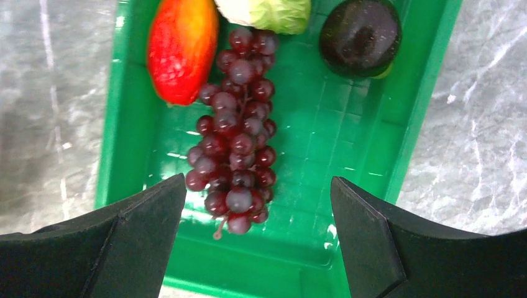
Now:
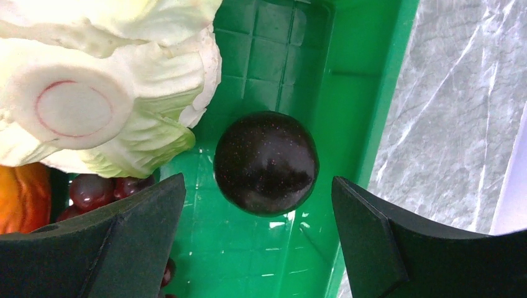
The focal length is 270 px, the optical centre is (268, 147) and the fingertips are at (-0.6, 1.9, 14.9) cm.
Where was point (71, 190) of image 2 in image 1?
[230, 35]
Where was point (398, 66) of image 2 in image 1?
out of view
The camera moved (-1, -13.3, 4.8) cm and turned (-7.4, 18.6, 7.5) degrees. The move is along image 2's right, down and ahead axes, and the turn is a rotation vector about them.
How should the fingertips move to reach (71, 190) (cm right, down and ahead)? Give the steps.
Same point in image 1: (230, 35)
Lens distortion: small
With the camera's turn undone = (230, 35) rotated by (7.4, -18.6, -7.5) degrees = (106, -12)
Shift in y = -12 - 190 = -202 px
Pixels from centre = -12 - 147 = -159 px
Depth = (focal length * move down - pixels from centre * move ahead) / shift = (270 * (-13.3) - (-159) * 4.8) / (-202) = (-3591 - (-763.2)) / (-202) = -2827.8 / (-202) = 14.0 cm
Right of the camera = (x - centre x) * depth / focal length = (71 - 268) * 14.0 / 270 = -10.2 cm
Down from the camera = (y - centre y) * depth / focal length = (190 - 147) * 14.0 / 270 = 2.2 cm
Offset = (right, down, depth) - fingertips = (-10.2, 2.2, 14.0) - (-0.6, 1.9, 14.9) = (-9.6, 0.3, -0.9) cm
Between the fingers? no
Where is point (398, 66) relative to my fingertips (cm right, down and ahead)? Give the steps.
Same point in image 1: out of view, so can't triangulate
Depth by eye ≈ 14.7 cm
Right of the camera = (x - centre x) * depth / focal length = (398 - 268) * 14.7 / 270 = 7.1 cm
Down from the camera = (y - centre y) * depth / focal length = (66 - 147) * 14.7 / 270 = -4.4 cm
Offset = (right, down, depth) - fingertips = (7.1, -4.4, 14.7) - (-0.6, 1.9, 14.9) = (7.7, -6.3, -0.2) cm
Between the fingers? no
